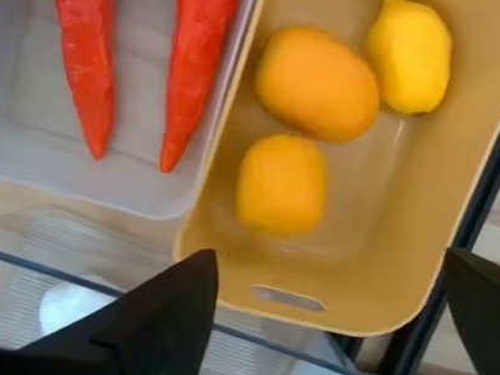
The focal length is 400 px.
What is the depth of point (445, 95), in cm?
25.3
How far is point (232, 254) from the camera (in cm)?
26.3
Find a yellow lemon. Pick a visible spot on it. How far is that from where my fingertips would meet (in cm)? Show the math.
Where the fingertips would meet: at (335, 267), depth ≈ 10.9 cm
Yellow lemon: at (411, 54), depth ≈ 22.9 cm
Ahead = object depth - fingertip depth = 22.9 - 10.9 = 12.0 cm
Right of the fingertips ≈ 5.6 cm
Down from the fingertips ≈ -10.1 cm
Distance = √(ahead² + right² + down²) = √(12.0² + 5.6² + (-10.1)²) = 16.7 cm
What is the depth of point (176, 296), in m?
0.078
